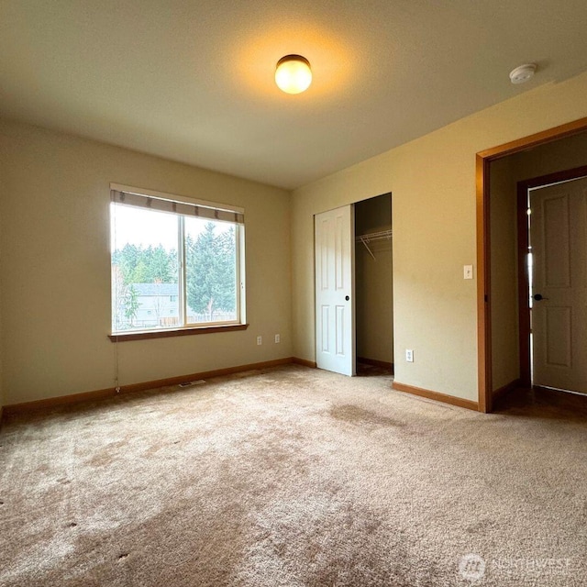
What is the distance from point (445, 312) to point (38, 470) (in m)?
3.21

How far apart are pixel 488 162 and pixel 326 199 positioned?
6.30ft

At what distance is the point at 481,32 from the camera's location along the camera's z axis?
181 centimetres

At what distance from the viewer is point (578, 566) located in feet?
3.70

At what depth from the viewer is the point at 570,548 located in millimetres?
1208

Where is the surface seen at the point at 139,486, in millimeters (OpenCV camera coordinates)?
(-811, 1020, 1645)

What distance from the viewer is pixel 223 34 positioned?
1.81 metres

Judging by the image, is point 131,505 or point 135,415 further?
point 135,415

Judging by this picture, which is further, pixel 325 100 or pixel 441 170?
pixel 441 170

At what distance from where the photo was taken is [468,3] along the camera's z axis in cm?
164

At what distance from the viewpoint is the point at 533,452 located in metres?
1.95

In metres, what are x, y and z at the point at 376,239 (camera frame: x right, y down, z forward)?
(1.18, -0.77, 4.45)

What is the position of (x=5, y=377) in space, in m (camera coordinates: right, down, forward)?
(-2.48, 0.72, 2.69)

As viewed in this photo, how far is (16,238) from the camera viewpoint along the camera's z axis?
2746 millimetres

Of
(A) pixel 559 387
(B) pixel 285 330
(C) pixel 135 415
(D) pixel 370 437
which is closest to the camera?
(D) pixel 370 437

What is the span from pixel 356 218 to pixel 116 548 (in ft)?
14.6

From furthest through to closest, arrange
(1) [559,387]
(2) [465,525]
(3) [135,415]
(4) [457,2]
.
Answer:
(1) [559,387]
(3) [135,415]
(4) [457,2]
(2) [465,525]

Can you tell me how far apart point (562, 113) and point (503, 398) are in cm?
244

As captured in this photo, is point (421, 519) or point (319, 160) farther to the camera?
point (319, 160)

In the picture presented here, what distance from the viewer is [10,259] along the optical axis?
2.71m

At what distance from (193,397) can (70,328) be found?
1349 millimetres

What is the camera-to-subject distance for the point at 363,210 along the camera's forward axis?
15.3 ft

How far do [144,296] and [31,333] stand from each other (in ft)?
3.32
